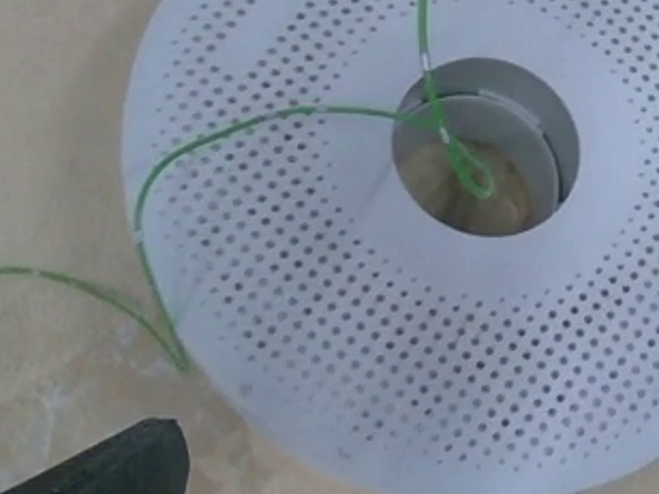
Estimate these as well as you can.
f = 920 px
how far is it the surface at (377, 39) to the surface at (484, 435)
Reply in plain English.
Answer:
The surface at (484, 435) lies at a distance from the surface at (377, 39) of about 116 millimeters.
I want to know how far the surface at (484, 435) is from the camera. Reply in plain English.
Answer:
The camera is separated from the surface at (484, 435) by 238 millimeters.
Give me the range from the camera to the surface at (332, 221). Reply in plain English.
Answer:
The depth of the surface at (332, 221) is 253 millimeters.
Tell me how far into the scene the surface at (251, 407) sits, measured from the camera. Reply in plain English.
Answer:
Looking through the camera, the surface at (251, 407) is about 239 millimeters away.
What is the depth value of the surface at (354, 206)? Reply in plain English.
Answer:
The distance from the camera to the surface at (354, 206) is 255 millimeters.
